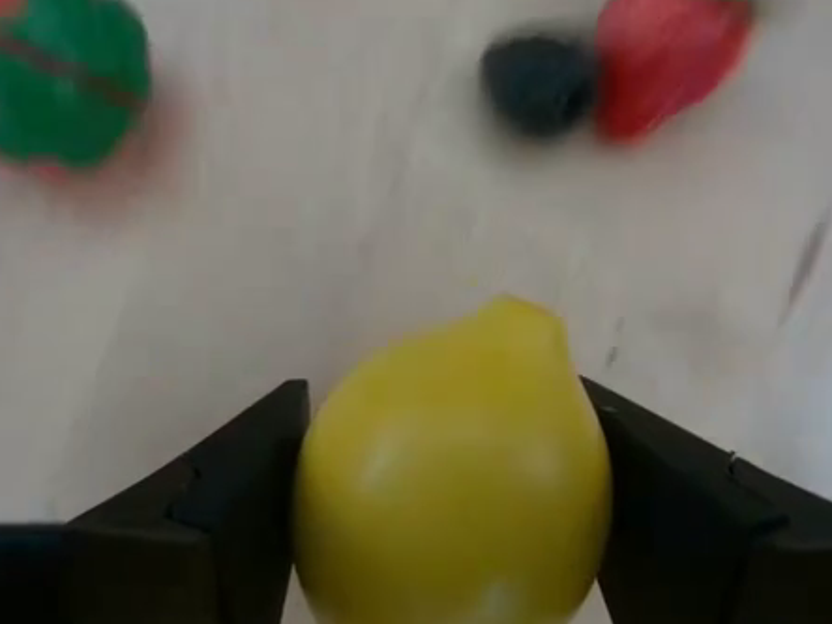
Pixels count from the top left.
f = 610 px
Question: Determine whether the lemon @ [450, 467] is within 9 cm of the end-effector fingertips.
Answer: yep

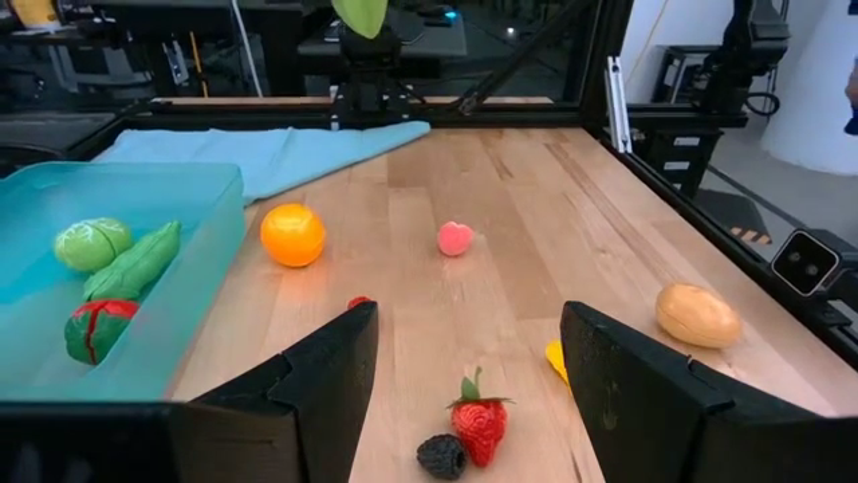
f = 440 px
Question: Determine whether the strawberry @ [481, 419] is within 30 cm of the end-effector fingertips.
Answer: yep

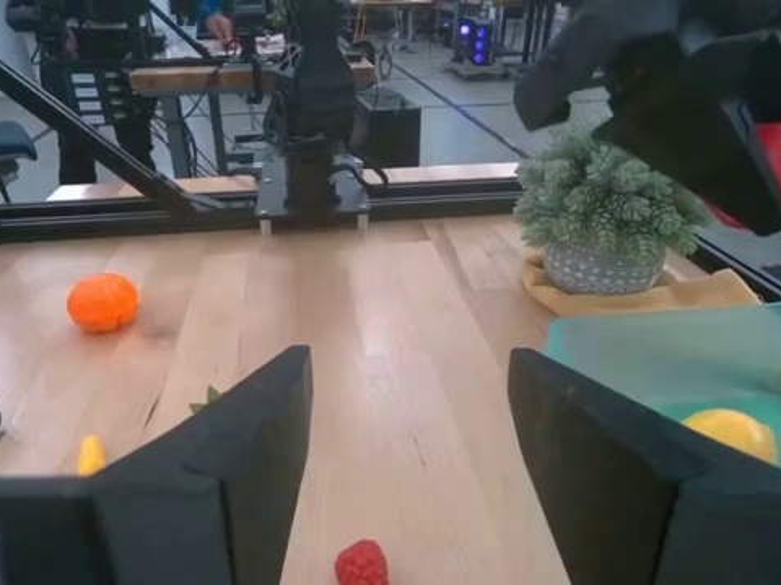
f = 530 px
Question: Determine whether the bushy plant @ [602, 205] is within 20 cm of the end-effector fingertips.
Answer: nope

